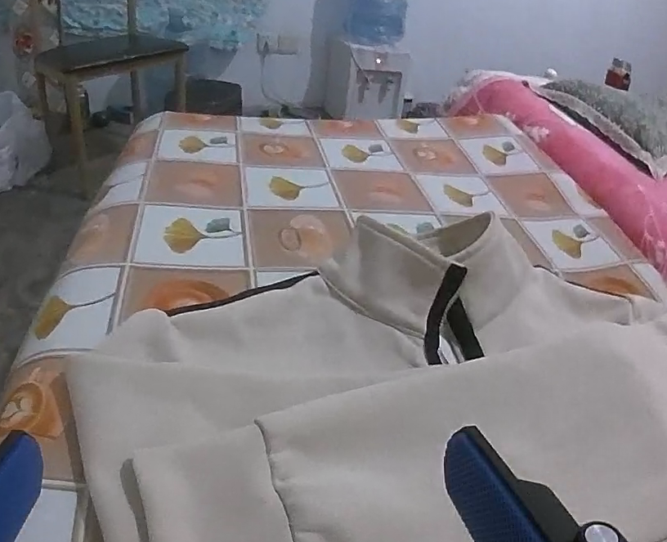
farther from viewpoint pixel (575, 459) vs the checked bed at (288, 178) = the checked bed at (288, 178)
pixel (360, 167) depth estimate = 58.8 cm
nearer to lens (pixel (602, 535) / pixel (432, 96)) = pixel (602, 535)
pixel (294, 188) depth = 52.4 cm
distance from camera to pixel (139, 64) = 127.8 cm
pixel (120, 269) distance to camera = 36.8 cm
